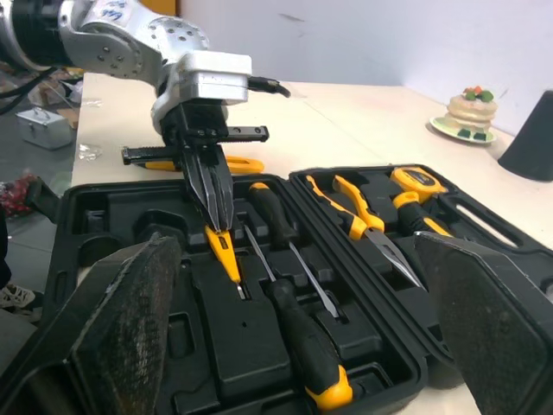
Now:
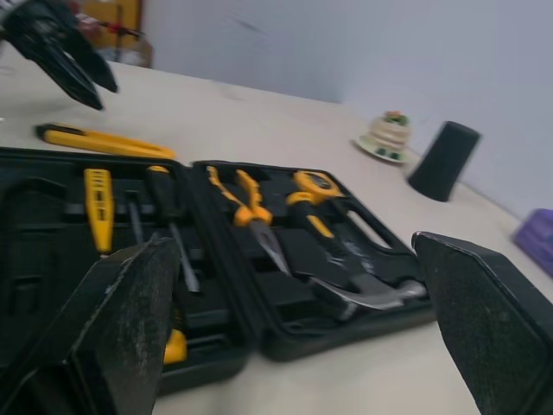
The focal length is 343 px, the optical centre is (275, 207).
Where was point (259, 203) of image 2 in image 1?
[367, 210]
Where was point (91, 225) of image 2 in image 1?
[216, 254]
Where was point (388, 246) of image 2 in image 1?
[514, 244]
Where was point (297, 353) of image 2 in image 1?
[464, 381]
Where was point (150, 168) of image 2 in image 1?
[253, 186]
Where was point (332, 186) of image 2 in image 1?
[433, 181]
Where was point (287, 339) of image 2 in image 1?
[453, 367]
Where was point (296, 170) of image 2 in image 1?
[393, 168]
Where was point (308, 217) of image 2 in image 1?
[423, 220]
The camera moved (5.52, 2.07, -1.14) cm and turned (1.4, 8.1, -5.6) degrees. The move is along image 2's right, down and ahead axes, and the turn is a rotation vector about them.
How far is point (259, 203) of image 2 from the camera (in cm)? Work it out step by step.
In image 1: (367, 210)
Lens distortion: small
Without the rotation = (367, 210) rotated by (-1.4, -8.1, 5.6) degrees = (316, 225)
Shift in x = 316 - 259 = 57 px
Pixels from centre = 316 - 275 = 41 px
Depth = (focal length * move right - pixels from centre * move ahead) / shift = (343 * 5.52 - 41 * (-1.14)) / 57 = (1893.36 - (-46.74)) / 57 = 1940.1 / 57 = 34.0 cm
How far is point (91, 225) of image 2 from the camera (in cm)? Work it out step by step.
In image 1: (216, 254)
Lens distortion: small
Without the rotation = (216, 254) rotated by (-1.4, -8.1, 5.6) degrees = (159, 256)
Shift in x = 159 - 91 = 68 px
Pixels from centre = 159 - 275 = -116 px
Depth = (focal length * move right - pixels from centre * move ahead) / shift = (343 * 5.52 - (-116) * (-1.14)) / 68 = (1893.36 - 132.24) / 68 = 1761.12 / 68 = 25.9 cm
